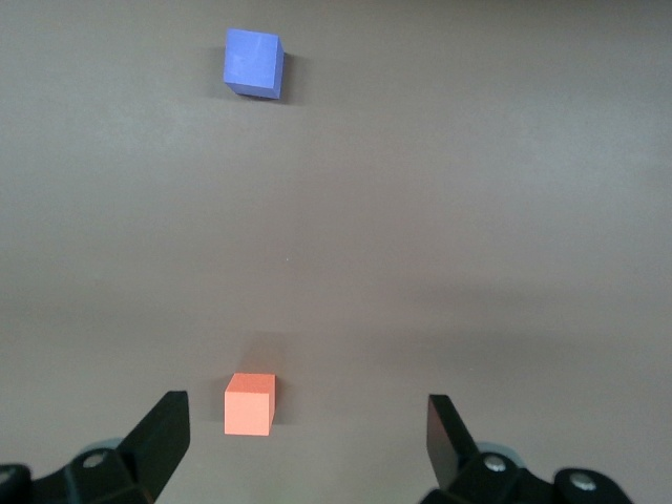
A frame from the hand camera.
(1) if the blue block at pixel <255, 55> stays where it is, does the gripper have to go left to line up with it? Format: JSON
Solution: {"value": true}
(2) Is the orange block at pixel <250, 393> at a distance of more than 95 centimetres from the gripper's fingertips, in a straight line? Format: JSON
Solution: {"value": false}
(3) To reach the orange block at pixel <250, 393>, which vertical direction in the picture must the blue block at pixel <255, 55> travel? Format: JSON
Solution: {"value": "down"}
(4) In the direction the gripper is pointing, would moving 40 centimetres take the fingertips beyond the blue block at pixel <255, 55>? Format: JSON
Solution: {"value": true}
